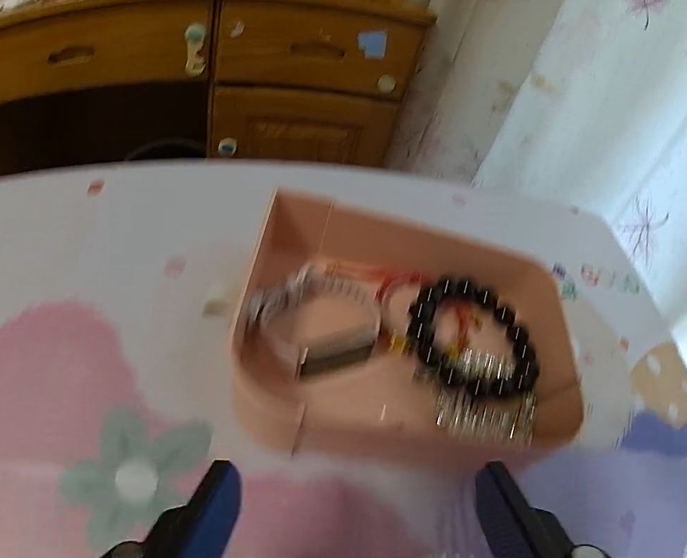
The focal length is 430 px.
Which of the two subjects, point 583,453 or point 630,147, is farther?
point 630,147

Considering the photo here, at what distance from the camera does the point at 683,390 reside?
0.28m

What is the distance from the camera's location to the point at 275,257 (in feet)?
0.85

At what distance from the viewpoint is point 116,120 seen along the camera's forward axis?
0.87 metres

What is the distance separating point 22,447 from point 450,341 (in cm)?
24.8

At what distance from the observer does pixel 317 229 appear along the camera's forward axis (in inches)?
10.03

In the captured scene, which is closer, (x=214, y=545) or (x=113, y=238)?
(x=214, y=545)

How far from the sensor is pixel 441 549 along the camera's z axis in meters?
0.17

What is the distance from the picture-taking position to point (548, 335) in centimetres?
23.6

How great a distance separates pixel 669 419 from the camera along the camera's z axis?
256 millimetres

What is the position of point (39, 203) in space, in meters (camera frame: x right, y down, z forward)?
(-0.229, -0.069, 0.268)

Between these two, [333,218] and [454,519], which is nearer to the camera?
[454,519]

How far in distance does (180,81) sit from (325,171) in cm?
48.6

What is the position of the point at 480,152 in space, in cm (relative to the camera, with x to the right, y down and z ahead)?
(17.0, -16.6, 51.8)

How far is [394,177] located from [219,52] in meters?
0.46

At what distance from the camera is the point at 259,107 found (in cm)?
71.5

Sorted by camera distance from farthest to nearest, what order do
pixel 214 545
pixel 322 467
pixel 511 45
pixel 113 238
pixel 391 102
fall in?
pixel 391 102, pixel 511 45, pixel 113 238, pixel 322 467, pixel 214 545

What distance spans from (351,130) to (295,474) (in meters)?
0.70

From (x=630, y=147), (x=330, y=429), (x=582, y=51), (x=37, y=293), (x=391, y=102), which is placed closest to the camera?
(x=330, y=429)

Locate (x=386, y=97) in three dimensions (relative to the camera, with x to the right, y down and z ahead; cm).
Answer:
(7.4, -33.1, 73.2)

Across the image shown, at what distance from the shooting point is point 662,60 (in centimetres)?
31.7

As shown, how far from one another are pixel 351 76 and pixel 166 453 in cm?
67.9

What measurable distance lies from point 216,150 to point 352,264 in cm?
59.8
